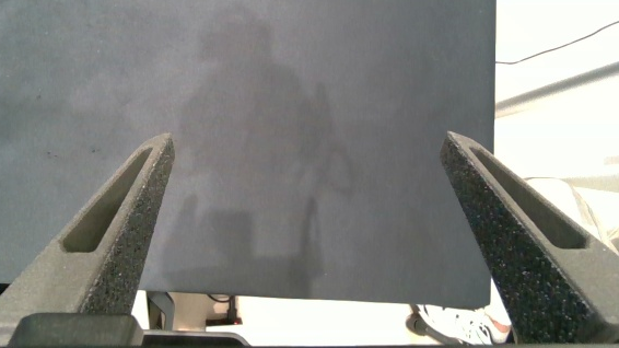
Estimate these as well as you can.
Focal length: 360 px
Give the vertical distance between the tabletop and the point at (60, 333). Its height is 23.1 centimeters.
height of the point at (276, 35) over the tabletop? It's 0.0 centimeters up.
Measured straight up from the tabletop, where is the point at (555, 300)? Its height is 23.6 centimeters.
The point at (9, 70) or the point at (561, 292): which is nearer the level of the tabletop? It's the point at (9, 70).
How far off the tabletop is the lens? It's 29.9 centimeters up.
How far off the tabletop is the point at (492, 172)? Its height is 21.1 centimeters.
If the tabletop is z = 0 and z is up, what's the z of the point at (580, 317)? Its height is 24.1 centimeters.
